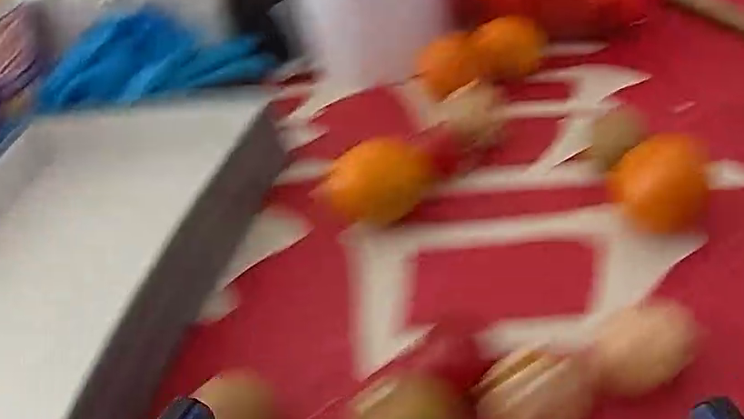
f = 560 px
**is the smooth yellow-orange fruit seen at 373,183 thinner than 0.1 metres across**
Yes.

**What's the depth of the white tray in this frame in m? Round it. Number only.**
0.18

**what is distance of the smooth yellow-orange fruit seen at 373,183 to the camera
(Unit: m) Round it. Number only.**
0.20

